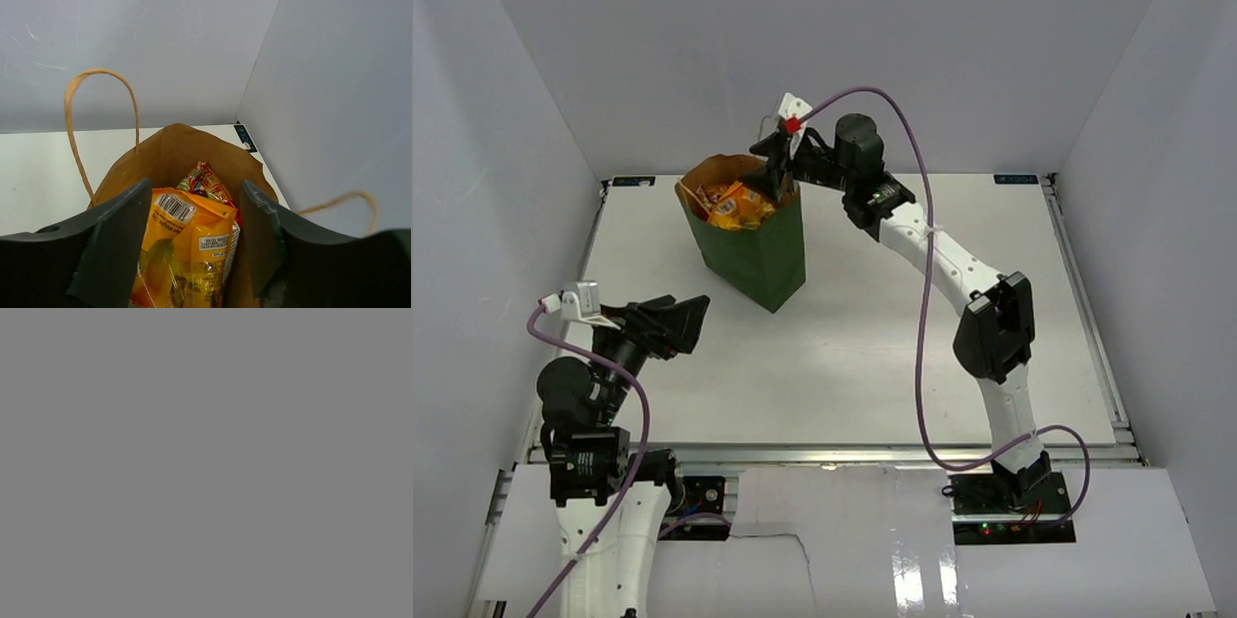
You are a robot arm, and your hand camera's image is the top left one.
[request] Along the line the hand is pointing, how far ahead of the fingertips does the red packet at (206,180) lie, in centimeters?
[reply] Counting only the direction the gripper points, the red packet at (206,180) is ahead of the jaw tips by 9.7 cm.
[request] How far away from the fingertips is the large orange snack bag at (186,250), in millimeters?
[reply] The large orange snack bag at (186,250) is located 132 mm from the end effector's fingertips.
